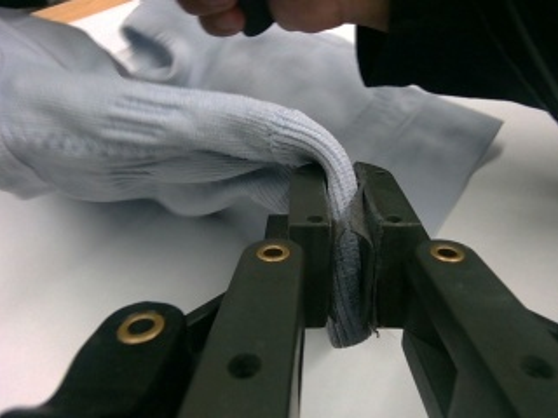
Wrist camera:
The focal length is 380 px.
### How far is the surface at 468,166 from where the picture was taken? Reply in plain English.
The surface at 468,166 lies at roughly 10.0 inches from the camera.

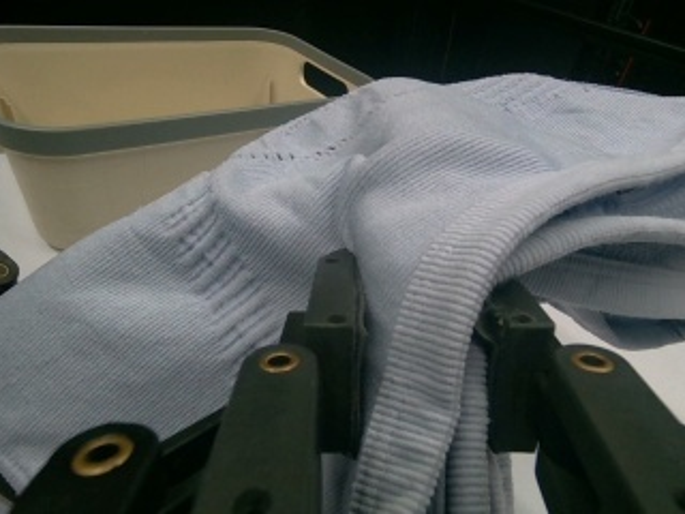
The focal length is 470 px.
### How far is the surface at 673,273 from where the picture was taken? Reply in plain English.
The surface at 673,273 lies at roughly 4.8 inches from the camera.

